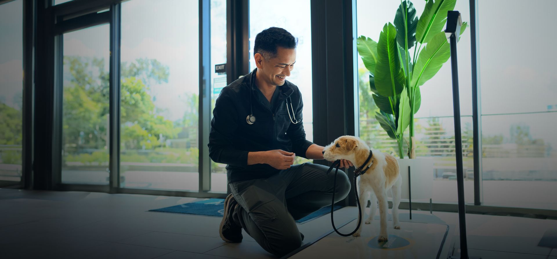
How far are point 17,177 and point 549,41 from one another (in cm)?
625

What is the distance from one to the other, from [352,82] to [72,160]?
12.8ft

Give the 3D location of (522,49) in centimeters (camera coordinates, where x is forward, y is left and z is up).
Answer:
(253, -177, 58)

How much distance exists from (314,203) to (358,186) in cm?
30

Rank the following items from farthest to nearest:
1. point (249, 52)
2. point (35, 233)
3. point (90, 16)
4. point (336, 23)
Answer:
point (90, 16)
point (249, 52)
point (336, 23)
point (35, 233)

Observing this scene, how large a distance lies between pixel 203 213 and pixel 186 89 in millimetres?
1713

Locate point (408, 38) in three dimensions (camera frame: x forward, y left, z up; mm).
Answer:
(2646, -984, 689)

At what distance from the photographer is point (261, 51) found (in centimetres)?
179

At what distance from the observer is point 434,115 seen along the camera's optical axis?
9.25ft

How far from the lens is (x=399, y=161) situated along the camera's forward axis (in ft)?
7.74

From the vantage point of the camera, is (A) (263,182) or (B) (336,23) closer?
(A) (263,182)

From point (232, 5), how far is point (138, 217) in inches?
89.7

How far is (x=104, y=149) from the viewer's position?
4523mm

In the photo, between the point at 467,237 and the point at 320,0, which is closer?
the point at 467,237

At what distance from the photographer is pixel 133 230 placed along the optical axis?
224 cm

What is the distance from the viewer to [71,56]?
15.7 feet

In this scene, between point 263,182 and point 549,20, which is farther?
point 549,20

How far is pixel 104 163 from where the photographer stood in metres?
4.49

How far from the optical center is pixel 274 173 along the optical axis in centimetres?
189

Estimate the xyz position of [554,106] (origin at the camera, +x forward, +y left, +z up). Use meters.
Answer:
(2.42, -1.91, 0.16)

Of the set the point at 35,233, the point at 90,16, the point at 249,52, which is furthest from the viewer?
the point at 90,16

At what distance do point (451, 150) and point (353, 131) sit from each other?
2.55ft

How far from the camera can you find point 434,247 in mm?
1594
